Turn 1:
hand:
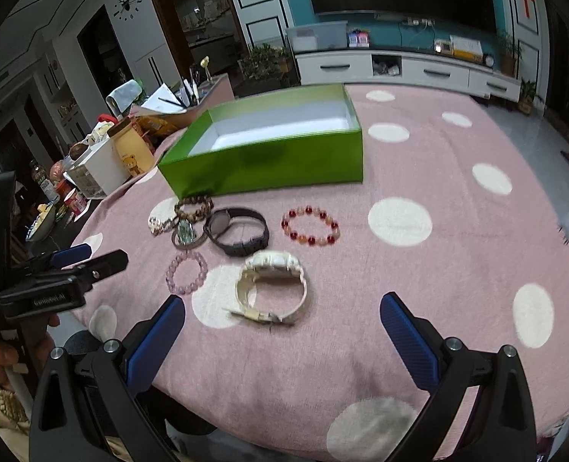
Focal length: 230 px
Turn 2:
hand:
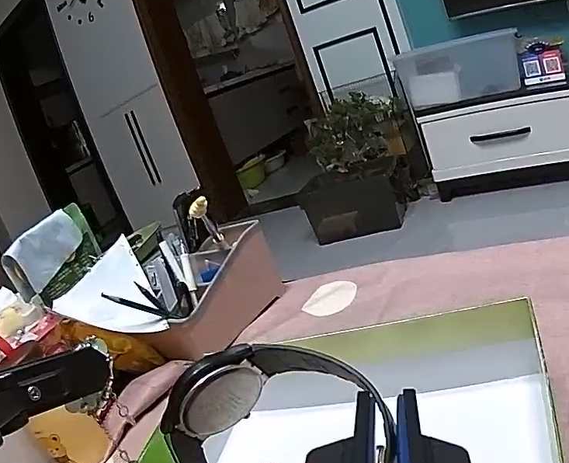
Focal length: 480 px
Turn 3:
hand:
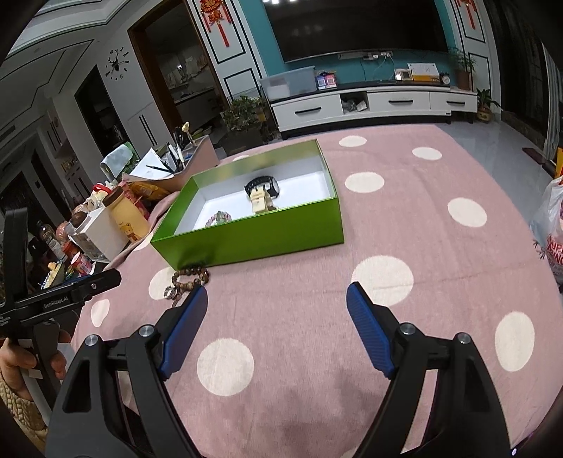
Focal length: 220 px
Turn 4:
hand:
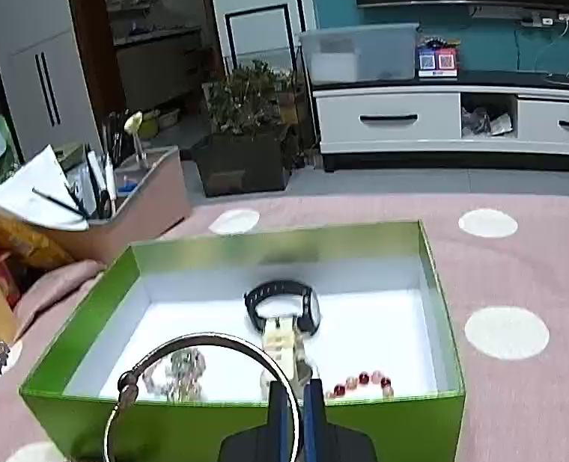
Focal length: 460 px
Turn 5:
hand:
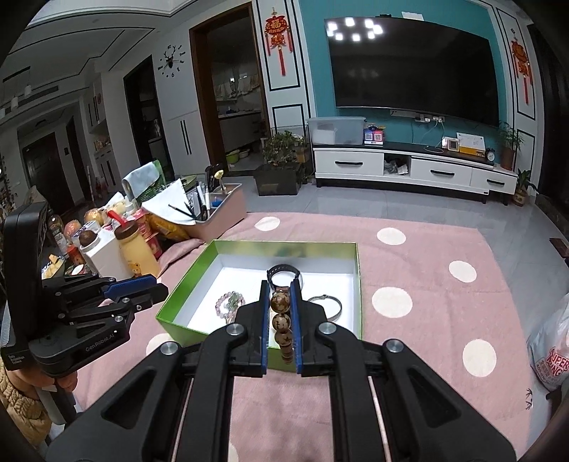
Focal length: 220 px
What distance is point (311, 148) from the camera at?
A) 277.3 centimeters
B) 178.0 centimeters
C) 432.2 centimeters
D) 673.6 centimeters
B
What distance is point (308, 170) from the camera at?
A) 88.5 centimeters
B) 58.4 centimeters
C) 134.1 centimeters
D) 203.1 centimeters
D
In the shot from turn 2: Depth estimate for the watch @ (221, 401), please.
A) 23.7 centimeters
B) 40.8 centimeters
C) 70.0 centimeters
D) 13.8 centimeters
D
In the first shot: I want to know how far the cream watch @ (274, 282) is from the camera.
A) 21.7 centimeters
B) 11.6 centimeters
A
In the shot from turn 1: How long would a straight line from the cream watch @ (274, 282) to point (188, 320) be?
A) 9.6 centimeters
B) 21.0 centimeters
A
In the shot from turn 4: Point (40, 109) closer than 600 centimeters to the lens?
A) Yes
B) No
A
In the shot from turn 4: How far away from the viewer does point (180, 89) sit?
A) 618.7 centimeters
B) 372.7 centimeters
B
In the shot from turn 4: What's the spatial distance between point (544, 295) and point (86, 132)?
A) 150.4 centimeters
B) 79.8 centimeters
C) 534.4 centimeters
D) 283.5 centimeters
D
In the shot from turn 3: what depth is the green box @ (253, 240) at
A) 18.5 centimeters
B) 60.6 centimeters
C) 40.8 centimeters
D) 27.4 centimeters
D
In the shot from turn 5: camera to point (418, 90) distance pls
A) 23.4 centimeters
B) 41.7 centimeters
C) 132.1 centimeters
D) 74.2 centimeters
C
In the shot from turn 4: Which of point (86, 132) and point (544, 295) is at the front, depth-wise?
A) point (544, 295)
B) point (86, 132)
A
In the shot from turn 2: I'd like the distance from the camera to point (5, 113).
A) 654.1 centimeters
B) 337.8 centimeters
B
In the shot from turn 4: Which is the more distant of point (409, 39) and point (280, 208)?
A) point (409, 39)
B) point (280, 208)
A
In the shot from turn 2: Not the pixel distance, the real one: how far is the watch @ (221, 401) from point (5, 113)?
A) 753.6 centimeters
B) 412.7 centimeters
B
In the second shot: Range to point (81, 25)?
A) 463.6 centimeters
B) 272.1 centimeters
B
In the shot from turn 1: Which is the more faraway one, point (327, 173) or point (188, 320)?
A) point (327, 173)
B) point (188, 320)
A
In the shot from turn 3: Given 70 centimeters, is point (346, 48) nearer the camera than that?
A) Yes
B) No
B
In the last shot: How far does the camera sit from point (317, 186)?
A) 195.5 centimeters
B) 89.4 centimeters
A
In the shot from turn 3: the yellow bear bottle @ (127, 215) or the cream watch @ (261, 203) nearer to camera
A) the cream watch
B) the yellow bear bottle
A
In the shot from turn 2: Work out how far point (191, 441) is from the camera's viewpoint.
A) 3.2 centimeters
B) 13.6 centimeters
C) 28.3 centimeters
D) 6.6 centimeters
B
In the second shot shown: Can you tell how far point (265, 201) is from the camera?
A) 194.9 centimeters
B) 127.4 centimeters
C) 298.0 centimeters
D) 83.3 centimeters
C
